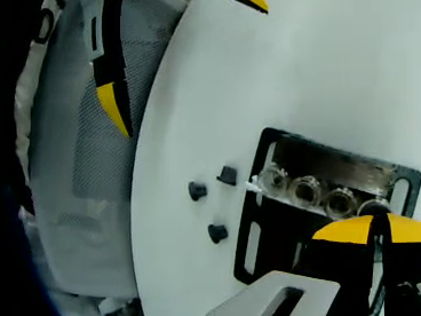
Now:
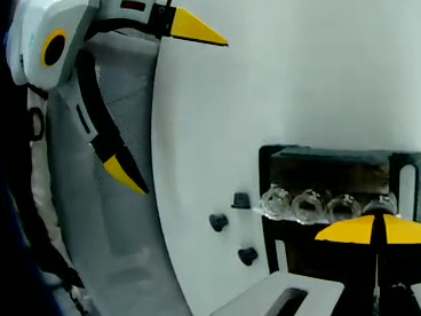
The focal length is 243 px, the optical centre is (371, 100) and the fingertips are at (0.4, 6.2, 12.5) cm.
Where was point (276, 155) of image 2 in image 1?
[286, 136]
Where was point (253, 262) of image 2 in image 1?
[220, 241]
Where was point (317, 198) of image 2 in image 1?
[317, 185]
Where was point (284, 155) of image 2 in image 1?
[293, 138]
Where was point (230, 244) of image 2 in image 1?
[202, 217]
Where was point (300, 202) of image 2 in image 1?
[299, 185]
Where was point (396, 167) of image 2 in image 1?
[394, 177]
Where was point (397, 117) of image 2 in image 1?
[398, 133]
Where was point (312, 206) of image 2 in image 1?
[310, 193]
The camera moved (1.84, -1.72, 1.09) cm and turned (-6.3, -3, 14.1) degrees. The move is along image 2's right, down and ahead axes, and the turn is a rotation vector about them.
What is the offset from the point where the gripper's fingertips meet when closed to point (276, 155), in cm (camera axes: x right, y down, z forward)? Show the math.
Match in image 1: (286, 136)
Lens distortion: too large to triangulate
Depth ≈ 14.8 cm
Right of the camera ≈ -6.3 cm
Down from the camera ≈ 3.6 cm
Offset = (right, down, depth) - fingertips = (-6.3, 3.6, 14.8) - (0.4, 6.2, 12.5) = (-6.7, -2.6, 2.3) cm
If I closed now, would that point be between the fingertips? no
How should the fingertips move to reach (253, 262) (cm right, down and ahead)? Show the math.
Match in image 1: (220, 241)
Lens distortion: large, but it has little effect on this depth
Corrected for the turn = (220, 241) rotated by (6.3, 3, -14.1) degrees = (277, 232)
Parallax in y = 232 - 262 = -30 px
Pixels from centre = 232 - 100 = 132 px
Depth = (focal length * move down - pixels from centre * move ahead) / parallax = (243 * (-1.72) - 132 * 1.09) / (-30) = (-417.96 - 143.88) / (-30) = -561.84 / (-30) = 18.7 cm
Right of the camera ≈ -12.2 cm
Down from the camera ≈ 16.7 cm
Offset = (right, down, depth) - fingertips = (-12.2, 16.7, 18.7) - (0.4, 6.2, 12.5) = (-12.6, 10.5, 6.2) cm
If I closed now, would that point be between the fingertips? no
